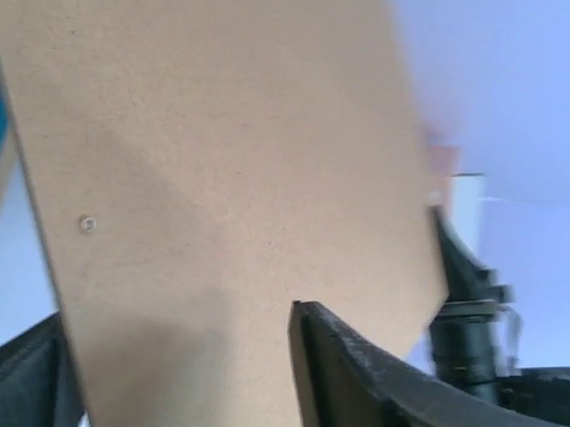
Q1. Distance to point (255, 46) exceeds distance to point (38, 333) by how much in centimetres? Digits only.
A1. 9.4

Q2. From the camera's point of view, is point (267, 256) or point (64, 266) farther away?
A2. point (267, 256)

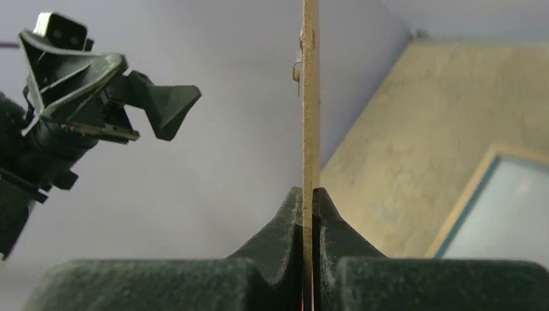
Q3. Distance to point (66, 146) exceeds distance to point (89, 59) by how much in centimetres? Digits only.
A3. 6.7

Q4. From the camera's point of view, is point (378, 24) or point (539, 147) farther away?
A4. point (378, 24)

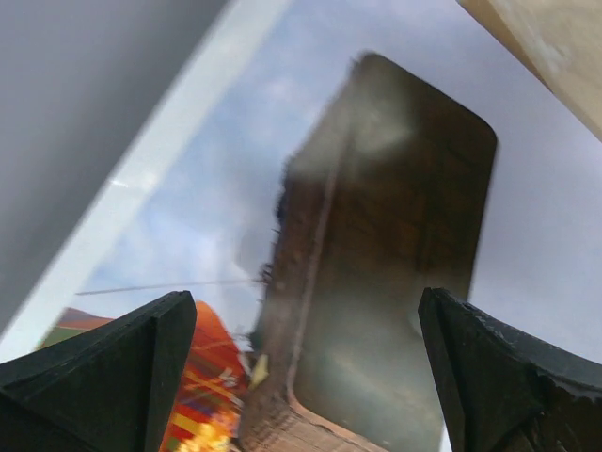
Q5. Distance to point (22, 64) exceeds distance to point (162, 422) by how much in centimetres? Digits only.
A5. 5.7

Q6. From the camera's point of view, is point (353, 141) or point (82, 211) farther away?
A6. point (82, 211)

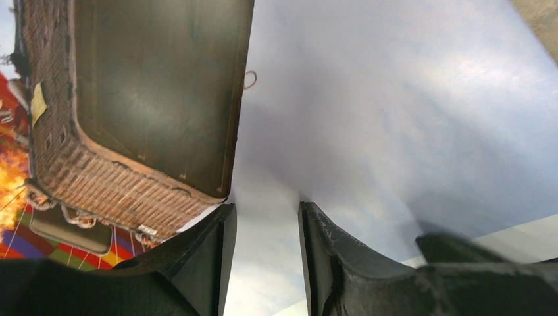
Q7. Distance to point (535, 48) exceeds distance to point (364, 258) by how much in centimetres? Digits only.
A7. 4.4

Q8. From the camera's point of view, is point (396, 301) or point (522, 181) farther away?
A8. point (522, 181)

